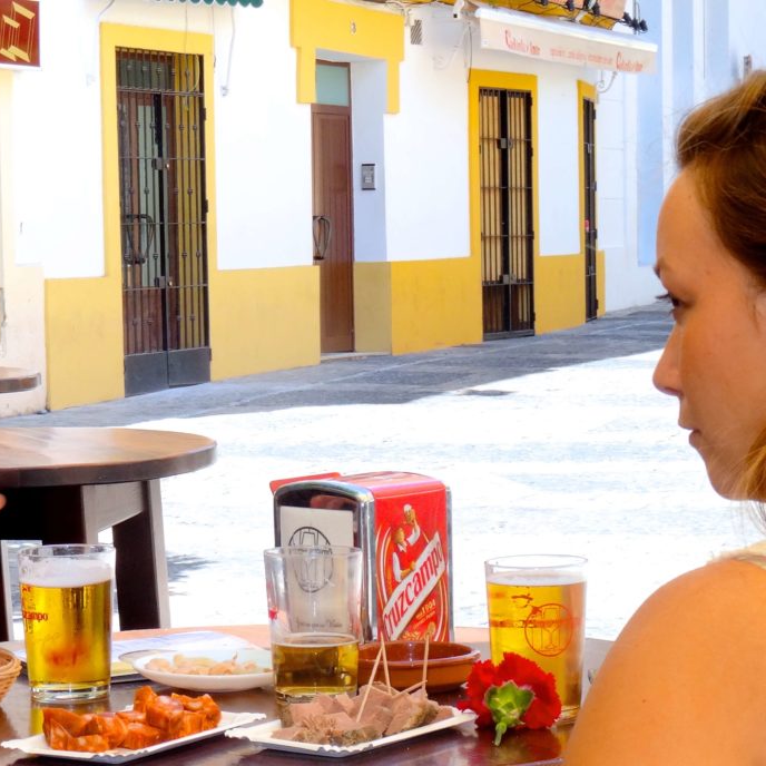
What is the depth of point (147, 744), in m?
2.38
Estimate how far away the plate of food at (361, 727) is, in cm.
238.5
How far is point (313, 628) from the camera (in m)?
2.46
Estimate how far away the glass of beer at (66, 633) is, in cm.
253.4
